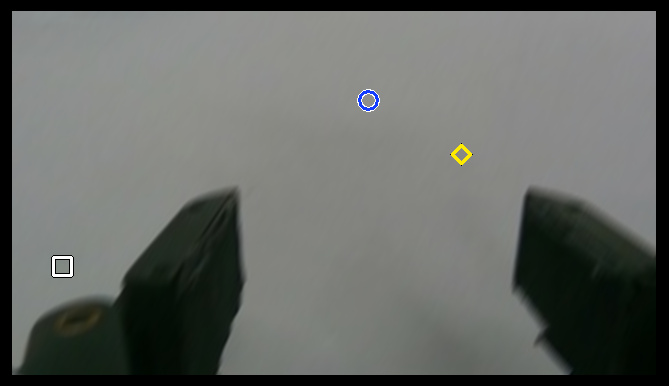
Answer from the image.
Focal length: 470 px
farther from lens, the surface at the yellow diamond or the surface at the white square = the surface at the yellow diamond
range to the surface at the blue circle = 18 centimeters
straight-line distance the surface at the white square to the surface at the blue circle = 12 centimeters
